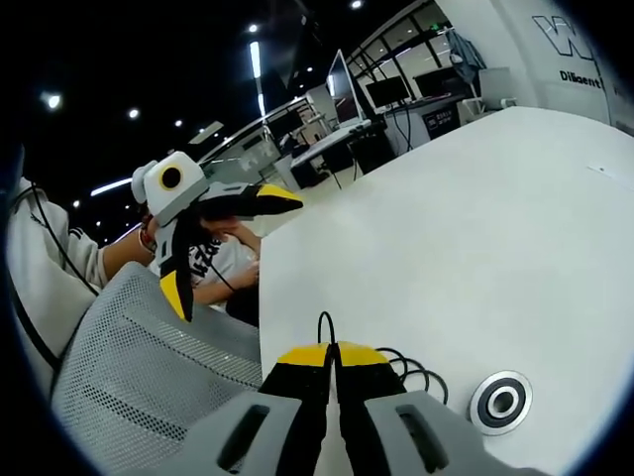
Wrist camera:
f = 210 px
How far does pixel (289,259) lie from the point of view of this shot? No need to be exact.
~347 mm
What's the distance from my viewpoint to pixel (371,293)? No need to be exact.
~205 mm
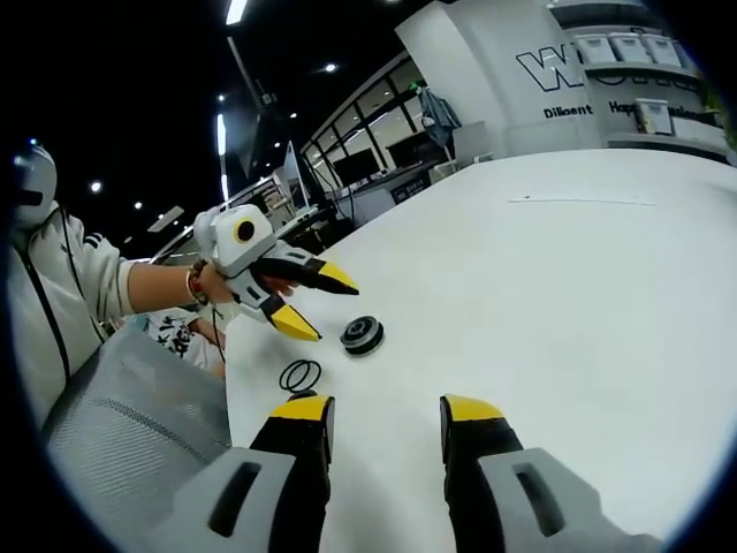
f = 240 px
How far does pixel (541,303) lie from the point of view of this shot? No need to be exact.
~178 mm
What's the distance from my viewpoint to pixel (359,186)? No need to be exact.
~2674 mm
